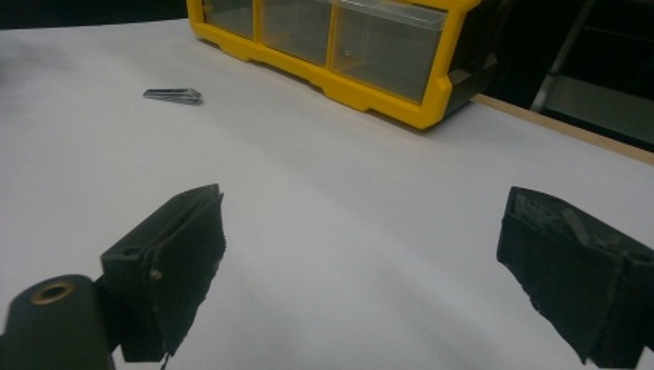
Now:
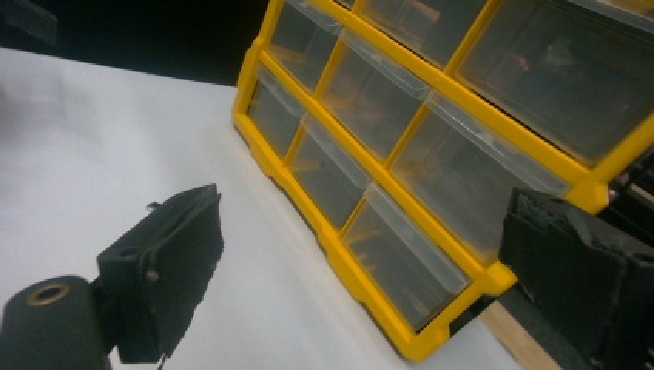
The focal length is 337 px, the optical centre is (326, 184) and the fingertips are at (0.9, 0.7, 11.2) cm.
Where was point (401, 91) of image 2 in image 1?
out of view
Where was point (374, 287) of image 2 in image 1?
[376, 90]
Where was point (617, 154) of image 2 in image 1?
out of view
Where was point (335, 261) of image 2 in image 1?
[333, 90]
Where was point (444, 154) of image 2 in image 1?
out of view
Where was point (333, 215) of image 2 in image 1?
[316, 56]
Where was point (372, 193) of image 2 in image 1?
out of view
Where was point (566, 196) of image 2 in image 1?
out of view
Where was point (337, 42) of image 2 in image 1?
out of view
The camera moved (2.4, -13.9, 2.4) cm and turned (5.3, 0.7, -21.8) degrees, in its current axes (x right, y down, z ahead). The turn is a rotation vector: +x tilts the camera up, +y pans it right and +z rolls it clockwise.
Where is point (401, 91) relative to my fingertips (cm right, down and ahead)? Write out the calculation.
Match in image 1: out of view, so can't triangulate
Depth ≈ 29.1 cm
Right of the camera = (x − centre x) × depth / focal length = (401 − 326) × 29.1 / 337 = 6.5 cm
Down from the camera = (y − centre y) × depth / focal length = (91 − 184) × 29.1 / 337 = -8.0 cm
From the fingertips = (right, down, depth) − fingertips = (6.5, -8.0, 29.1) − (0.9, 0.7, 11.2) = (5.6, -8.7, 17.9) cm
Between the fingers? no
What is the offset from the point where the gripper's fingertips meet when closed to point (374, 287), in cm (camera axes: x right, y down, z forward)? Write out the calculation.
Match in image 1: (376, 90)
Lens distortion: small
Without the rotation = (376, 90) rotated by (-5.3, -0.7, 21.8) degrees = (396, 146)
Shift in y = 146 − 287 = -141 px
Pixels from centre = 146 − 184 = -38 px
Depth = (focal length × move down − pixels from centre × move ahead) / shift = (337 × (-13.9) − (-38) × 2.4) / (-141) = (-4684.3 − (-91.2)) / (-141) = -4593.1 / (-141) = 32.6 cm
Right of the camera = (x − centre x) × depth / focal length = (374 − 326) × 32.6 / 337 = 4.6 cm
Down from the camera = (y − centre y) × depth / focal length = (287 − 184) × 32.6 / 337 = 10.0 cm
From the fingertips = (right, down, depth) − fingertips = (4.6, 10.0, 32.6) − (0.9, 0.7, 11.2) = (3.7, 9.3, 21.4) cm
Between the fingers? no
